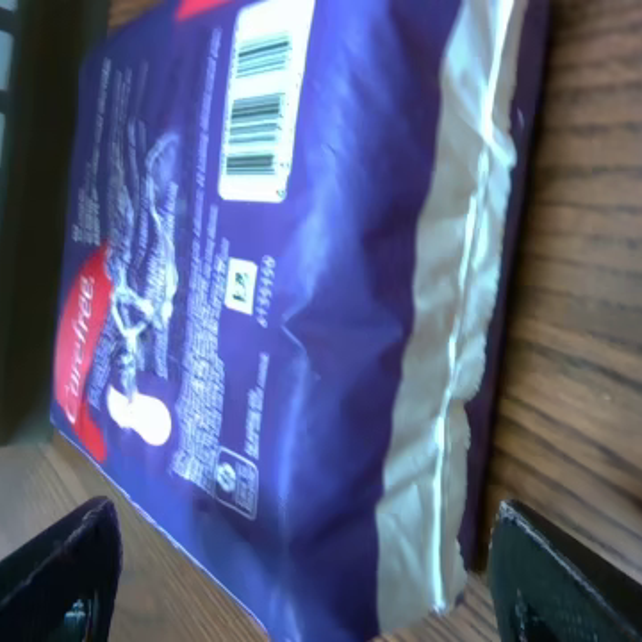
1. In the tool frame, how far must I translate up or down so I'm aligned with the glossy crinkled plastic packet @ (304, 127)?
Up by 2.4 inches.
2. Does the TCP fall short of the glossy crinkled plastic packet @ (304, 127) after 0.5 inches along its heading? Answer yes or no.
Yes.
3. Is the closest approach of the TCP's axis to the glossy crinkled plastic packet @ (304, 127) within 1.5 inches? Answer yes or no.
No.
